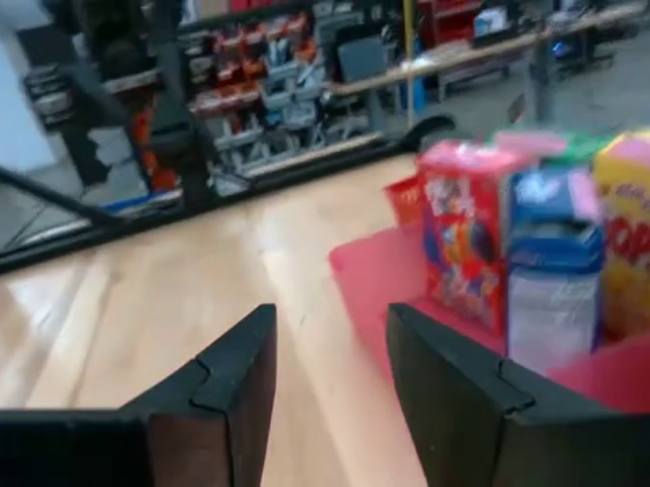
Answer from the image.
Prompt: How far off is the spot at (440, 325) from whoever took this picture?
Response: 9.3 cm

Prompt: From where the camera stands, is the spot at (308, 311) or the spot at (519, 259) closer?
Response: the spot at (519, 259)

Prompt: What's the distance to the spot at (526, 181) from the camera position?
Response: 23.9 cm

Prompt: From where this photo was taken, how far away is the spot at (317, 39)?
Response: 216.9 cm

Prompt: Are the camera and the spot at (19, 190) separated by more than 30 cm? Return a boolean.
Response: true

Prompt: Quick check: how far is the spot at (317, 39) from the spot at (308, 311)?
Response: 206.6 cm

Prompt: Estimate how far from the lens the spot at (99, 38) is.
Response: 38.5 cm

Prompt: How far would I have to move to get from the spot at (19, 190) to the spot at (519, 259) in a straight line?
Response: 69.0 cm

